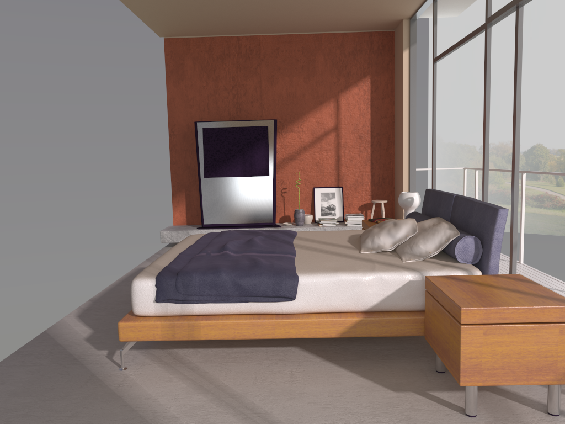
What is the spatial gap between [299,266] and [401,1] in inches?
167

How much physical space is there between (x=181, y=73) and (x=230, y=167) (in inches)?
65.9

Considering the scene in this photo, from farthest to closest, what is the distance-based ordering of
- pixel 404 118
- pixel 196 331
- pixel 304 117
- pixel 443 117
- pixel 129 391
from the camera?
pixel 443 117 > pixel 304 117 > pixel 404 118 > pixel 196 331 > pixel 129 391

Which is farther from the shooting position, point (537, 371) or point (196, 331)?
point (196, 331)

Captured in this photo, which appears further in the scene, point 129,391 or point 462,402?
point 129,391

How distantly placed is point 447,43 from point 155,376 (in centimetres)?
2381

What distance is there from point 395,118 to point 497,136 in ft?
55.5

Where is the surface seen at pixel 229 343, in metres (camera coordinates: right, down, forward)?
(-0.37, 0.93, 3.44)

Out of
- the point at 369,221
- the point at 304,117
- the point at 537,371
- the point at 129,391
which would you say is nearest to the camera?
the point at 537,371

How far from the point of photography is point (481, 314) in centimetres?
230

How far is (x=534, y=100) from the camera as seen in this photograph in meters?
21.1

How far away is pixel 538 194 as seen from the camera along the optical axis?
69.9ft

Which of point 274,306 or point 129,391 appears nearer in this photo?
point 129,391

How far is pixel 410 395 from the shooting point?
264 cm

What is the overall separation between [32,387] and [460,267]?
8.78 ft

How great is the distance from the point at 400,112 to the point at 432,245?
13.7ft

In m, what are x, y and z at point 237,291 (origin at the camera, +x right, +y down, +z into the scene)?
(-0.28, 0.49, 3.01)

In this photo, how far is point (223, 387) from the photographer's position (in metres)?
2.78

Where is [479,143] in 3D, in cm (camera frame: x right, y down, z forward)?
(917, -317, 2274)

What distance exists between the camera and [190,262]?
334 cm

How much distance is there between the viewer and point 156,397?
8.82 feet

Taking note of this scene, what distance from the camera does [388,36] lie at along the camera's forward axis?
7.37 meters

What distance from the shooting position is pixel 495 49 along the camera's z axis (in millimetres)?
21892
